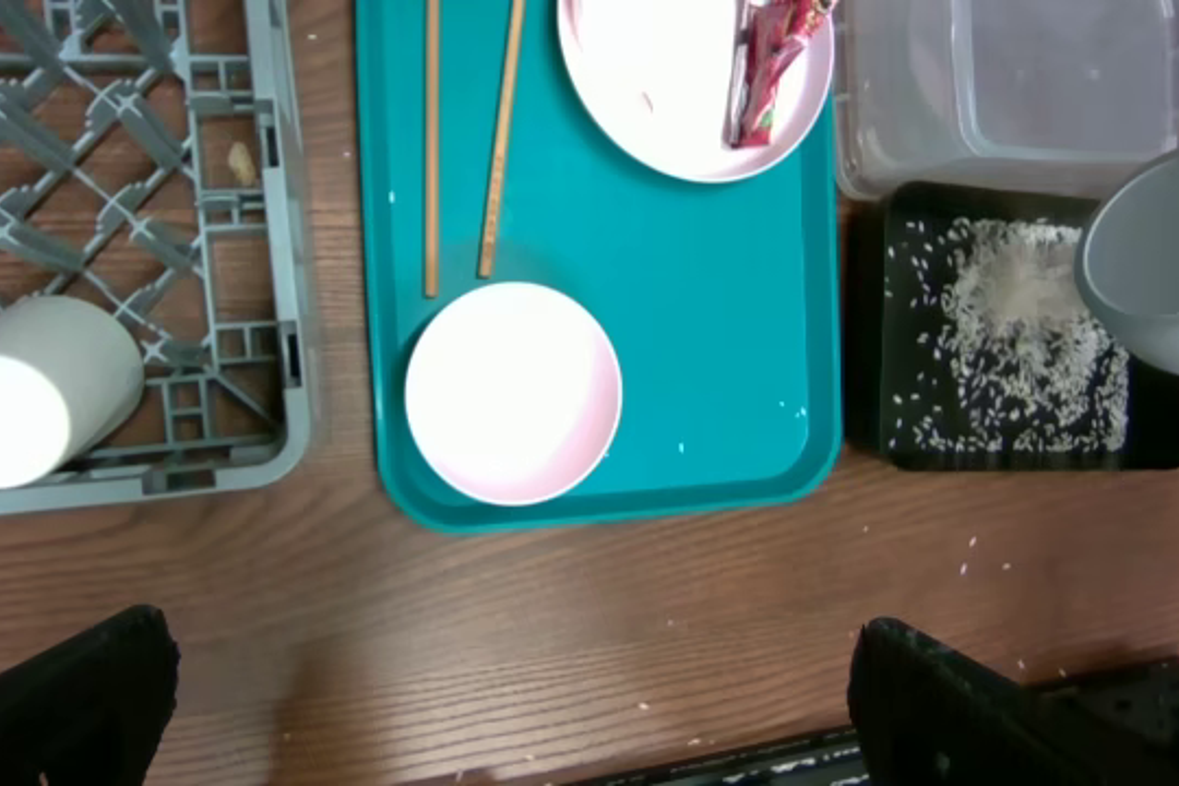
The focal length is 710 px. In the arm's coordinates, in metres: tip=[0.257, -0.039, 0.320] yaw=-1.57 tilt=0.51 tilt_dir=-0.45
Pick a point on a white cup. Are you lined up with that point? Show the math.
White cup: pixel (36, 385)
Spot straight below the gripper: (379, 450)
Gap right in the picture: about -0.137 m
Gap up in the picture: about 0.034 m
Picture right, in the arm's axes = (cos(yaw), sin(yaw)) = (cos(-1.57), sin(-1.57)) = (0.001, -1.000)
Picture up, in the arm's axes = (-sin(yaw), cos(yaw)) = (1.000, 0.001)
Move = gap right * picture right + gap up * picture up = -0.137 * (0.001, -1.000) + 0.034 * (1.000, 0.001) = (0.034, 0.137) m
New position = tip + move = (0.257, -0.039) + (0.034, 0.137) = (0.291, 0.098) m
Distance to move = sqrt(0.034^2 + 0.137^2) = 0.141 m
Lined up (within 0.02 m)? 0.141 >= 0.02, so no
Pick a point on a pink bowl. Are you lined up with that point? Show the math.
Pink bowl: pixel (516, 394)
Spot straight below the gripper: (379, 450)
Gap right in the picture: about 0.077 m
Gap up in the picture: about 0.033 m
Picture right, in the arm's axes = (cos(yaw), sin(yaw)) = (cos(-1.57), sin(-1.57)) = (0.001, -1.000)
Picture up, in the arm's axes = (-sin(yaw), cos(yaw)) = (1.000, 0.001)
Move = gap right * picture right + gap up * picture up = 0.077 * (0.001, -1.000) + 0.033 * (1.000, 0.001) = (0.033, -0.077) m
New position = tip + move = (0.257, -0.039) + (0.033, -0.077) = (0.290, -0.116) m
Distance to move = sqrt(0.033^2 + (-0.077)^2) = 0.084 m
Lined up (within 0.02 m)? 0.084 >= 0.02, so no
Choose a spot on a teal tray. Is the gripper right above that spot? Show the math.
Teal tray: pixel (695, 263)
Spot straight below the gripper: (379, 450)
Gap right in the picture: about 0.198 m
Gap up in the picture: about 0.118 m
Picture right, in the arm's axes = (cos(yaw), sin(yaw)) = (cos(-1.57), sin(-1.57)) = (0.001, -1.000)
Picture up, in the arm's axes = (-sin(yaw), cos(yaw)) = (1.000, 0.001)
Move = gap right * picture right + gap up * picture up = 0.198 * (0.001, -1.000) + 0.118 * (1.000, 0.001) = (0.118, -0.198) m
New position = tip + move = (0.257, -0.039) + (0.118, -0.198) = (0.375, -0.237) m
Distance to move = sqrt(0.118^2 + (-0.198)^2) = 0.230 m
Lined up (within 0.02 m)? 0.230 >= 0.02, so no
